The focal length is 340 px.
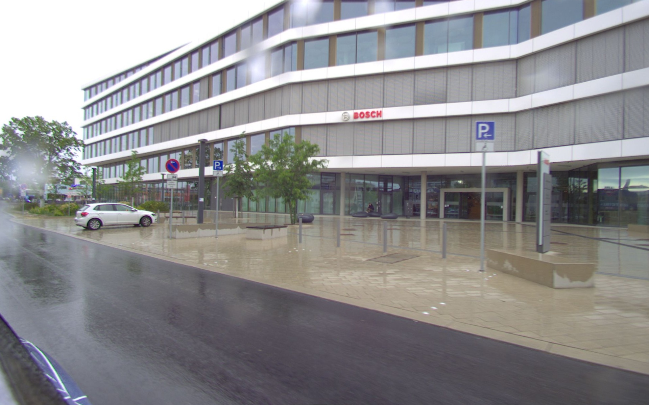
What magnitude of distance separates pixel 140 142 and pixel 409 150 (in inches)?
1870

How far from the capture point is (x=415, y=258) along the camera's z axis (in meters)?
9.08

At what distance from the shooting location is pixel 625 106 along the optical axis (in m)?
21.6

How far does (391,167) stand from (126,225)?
20964 millimetres

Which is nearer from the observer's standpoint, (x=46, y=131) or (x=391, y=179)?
(x=391, y=179)

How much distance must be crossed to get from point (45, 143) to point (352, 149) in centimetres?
4535

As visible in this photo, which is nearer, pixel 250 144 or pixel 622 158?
pixel 622 158

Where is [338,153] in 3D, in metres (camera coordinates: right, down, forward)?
(1.81, -4.41, 32.16)

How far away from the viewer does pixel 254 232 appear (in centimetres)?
1360

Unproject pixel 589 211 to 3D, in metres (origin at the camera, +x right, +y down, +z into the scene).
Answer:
(20.18, 0.73, 25.25)

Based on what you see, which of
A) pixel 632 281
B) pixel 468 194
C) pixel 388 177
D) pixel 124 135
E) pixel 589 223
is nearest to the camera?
pixel 632 281

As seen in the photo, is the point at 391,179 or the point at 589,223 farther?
the point at 391,179

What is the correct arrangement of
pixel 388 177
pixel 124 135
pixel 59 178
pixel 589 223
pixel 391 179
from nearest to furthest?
1. pixel 589 223
2. pixel 388 177
3. pixel 391 179
4. pixel 59 178
5. pixel 124 135

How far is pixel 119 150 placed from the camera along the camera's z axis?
62.5m

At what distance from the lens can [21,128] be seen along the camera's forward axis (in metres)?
49.7

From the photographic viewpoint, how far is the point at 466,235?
15.7 metres

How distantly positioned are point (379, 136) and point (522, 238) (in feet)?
49.6

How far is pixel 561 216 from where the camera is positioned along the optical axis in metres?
29.3

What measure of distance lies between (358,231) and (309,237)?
4.98m

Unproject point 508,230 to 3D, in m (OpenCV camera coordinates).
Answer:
(16.85, 2.50, 30.10)

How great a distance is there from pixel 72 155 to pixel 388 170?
53400mm

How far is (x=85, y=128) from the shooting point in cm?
7482

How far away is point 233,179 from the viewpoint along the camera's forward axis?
1084 inches
